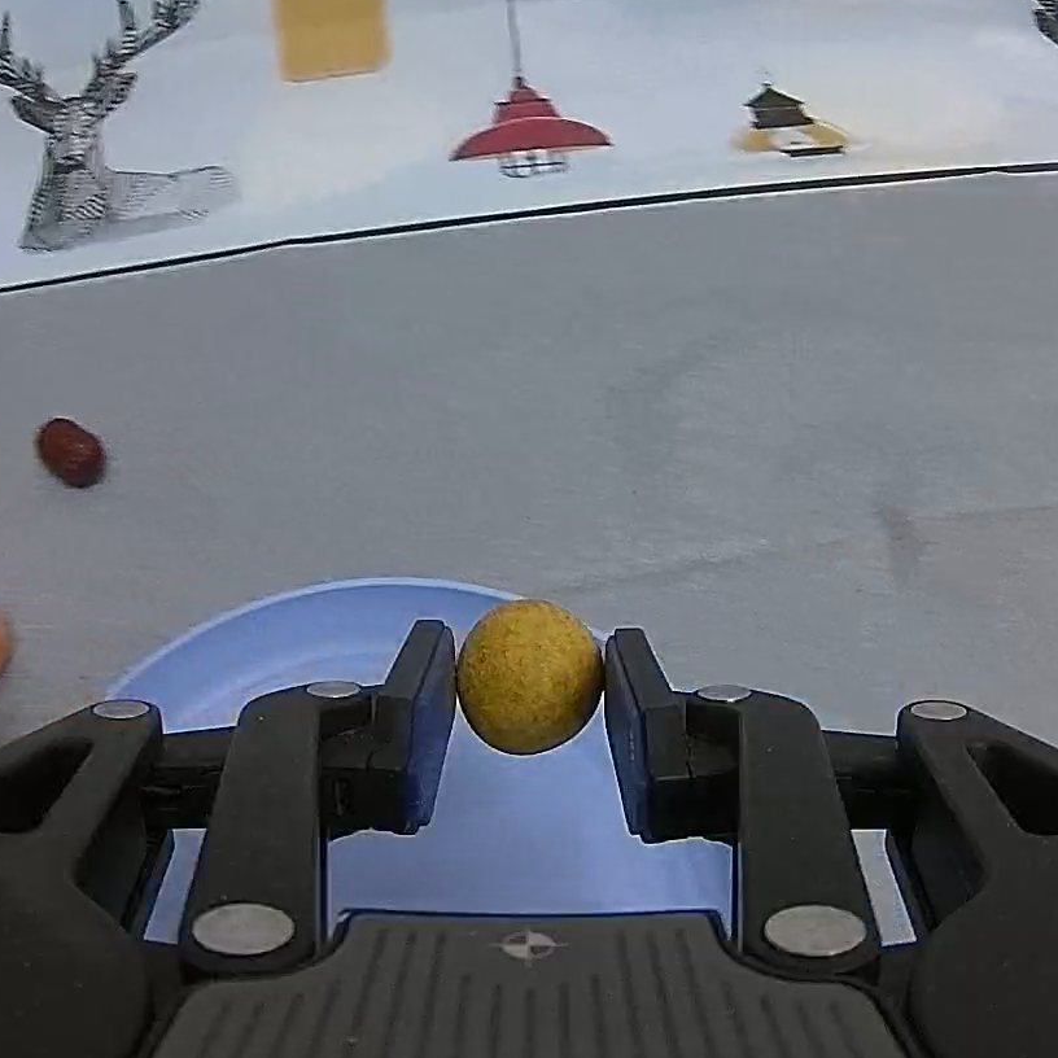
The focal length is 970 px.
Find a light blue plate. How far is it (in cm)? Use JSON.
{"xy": [523, 835], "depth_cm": 23.9}
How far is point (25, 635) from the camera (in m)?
0.293
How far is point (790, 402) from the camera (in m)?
0.348
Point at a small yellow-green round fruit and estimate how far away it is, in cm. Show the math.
Position in the image: (529, 677)
Opposite edges: (529, 599), (529, 753)
Span in pixels = 753 − 599 = 154 px
Real span ≈ 2.2 cm
Distance = focal length × real span / span in pixels = 970 × 2.2 / 154 = 13.9 cm
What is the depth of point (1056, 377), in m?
0.348
